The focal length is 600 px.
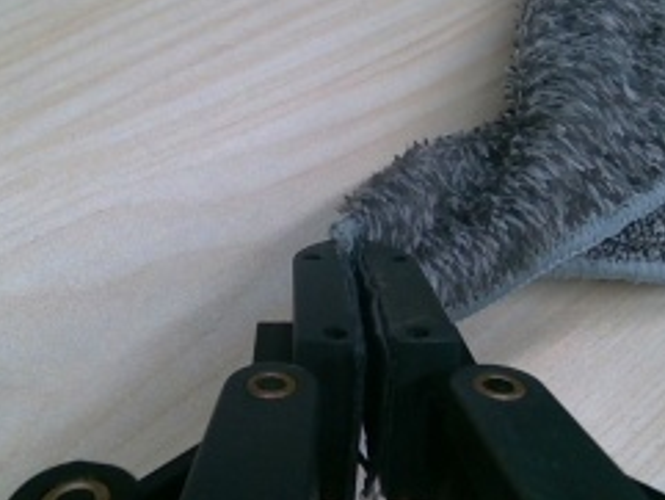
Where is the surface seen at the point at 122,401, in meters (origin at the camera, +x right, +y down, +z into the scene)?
(-0.043, 0.031, 0.119)

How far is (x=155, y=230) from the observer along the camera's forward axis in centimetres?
13.7

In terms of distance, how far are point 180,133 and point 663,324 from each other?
0.434 feet

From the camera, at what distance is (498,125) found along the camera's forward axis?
0.150 m

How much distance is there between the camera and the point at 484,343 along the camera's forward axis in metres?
0.138

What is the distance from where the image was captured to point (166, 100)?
0.153m

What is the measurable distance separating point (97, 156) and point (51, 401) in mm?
59

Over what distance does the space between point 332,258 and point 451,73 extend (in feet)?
0.318

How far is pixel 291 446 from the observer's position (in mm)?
63

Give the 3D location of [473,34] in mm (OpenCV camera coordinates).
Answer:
(43, -67, 189)

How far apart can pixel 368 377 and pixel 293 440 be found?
0.081 ft

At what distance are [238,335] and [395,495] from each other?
0.197 feet

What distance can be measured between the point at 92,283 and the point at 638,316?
13.4 centimetres

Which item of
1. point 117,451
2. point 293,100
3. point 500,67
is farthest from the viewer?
point 500,67

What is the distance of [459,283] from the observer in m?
0.123

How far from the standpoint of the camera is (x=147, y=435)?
0.385ft

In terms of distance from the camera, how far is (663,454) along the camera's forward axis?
142 millimetres

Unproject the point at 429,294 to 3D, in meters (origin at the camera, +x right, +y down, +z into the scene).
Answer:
(0.014, 0.007, 0.091)

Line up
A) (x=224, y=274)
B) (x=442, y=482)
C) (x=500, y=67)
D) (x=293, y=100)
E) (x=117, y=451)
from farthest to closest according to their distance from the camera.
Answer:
1. (x=500, y=67)
2. (x=293, y=100)
3. (x=224, y=274)
4. (x=117, y=451)
5. (x=442, y=482)

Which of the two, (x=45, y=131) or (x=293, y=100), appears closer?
(x=45, y=131)

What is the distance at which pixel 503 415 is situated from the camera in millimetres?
68

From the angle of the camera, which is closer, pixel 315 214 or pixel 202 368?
pixel 202 368

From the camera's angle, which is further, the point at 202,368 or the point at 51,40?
the point at 51,40
